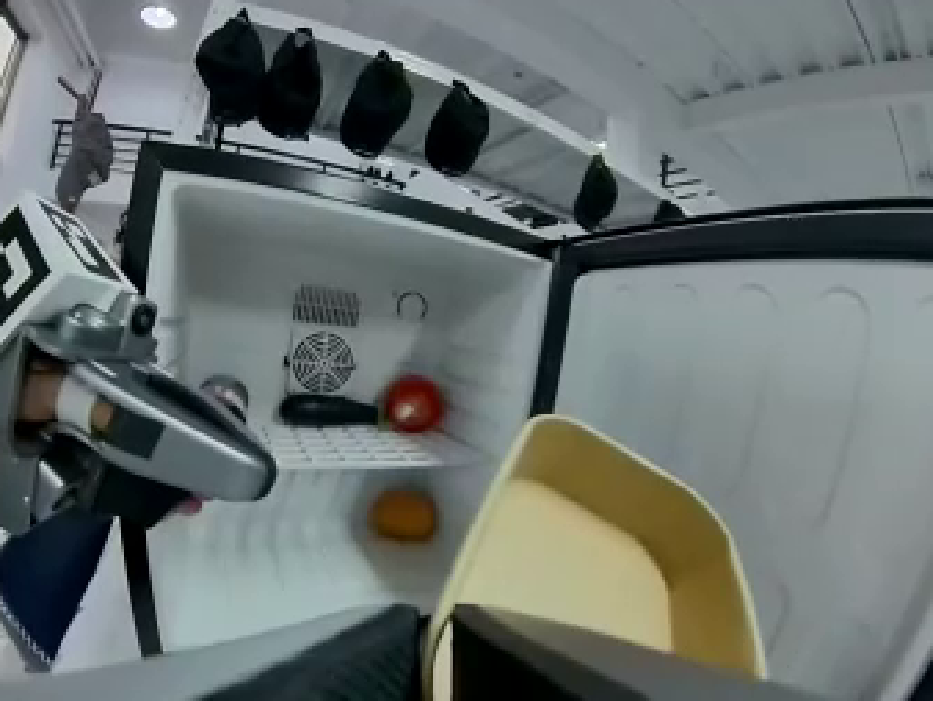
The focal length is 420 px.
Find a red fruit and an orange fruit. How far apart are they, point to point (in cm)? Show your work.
Red fruit: pixel (409, 401), depth ≈ 56.2 cm
Orange fruit: pixel (404, 514), depth ≈ 60.4 cm
Difference in the image plane ≈ 16.9 cm
Depth difference = 60.4 - 56.2 = 4.2 cm
Straight-line distance = sqrt(difference in the image plane^2 + depth difference^2) = sqrt(16.9^2 + 4.2^2) = 17.4 cm
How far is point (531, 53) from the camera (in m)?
1.768
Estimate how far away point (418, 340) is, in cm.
61.3
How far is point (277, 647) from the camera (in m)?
0.074
